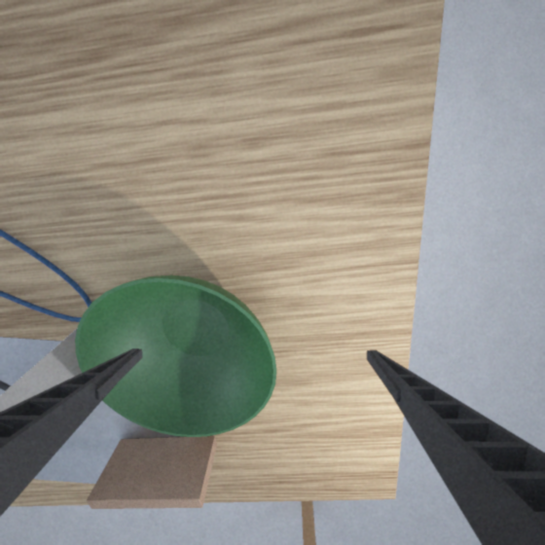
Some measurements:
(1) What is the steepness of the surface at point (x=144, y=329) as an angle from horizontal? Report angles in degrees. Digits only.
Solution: 38
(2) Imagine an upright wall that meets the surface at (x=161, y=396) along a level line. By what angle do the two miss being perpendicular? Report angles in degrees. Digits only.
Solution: 58
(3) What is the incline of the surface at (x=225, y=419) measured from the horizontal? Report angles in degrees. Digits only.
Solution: 74
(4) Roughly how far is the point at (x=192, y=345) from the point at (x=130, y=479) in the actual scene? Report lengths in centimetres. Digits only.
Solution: 18
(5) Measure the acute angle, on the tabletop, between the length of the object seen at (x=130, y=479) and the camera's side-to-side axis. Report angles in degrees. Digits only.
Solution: 6
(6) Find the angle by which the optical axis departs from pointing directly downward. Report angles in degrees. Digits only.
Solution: 24
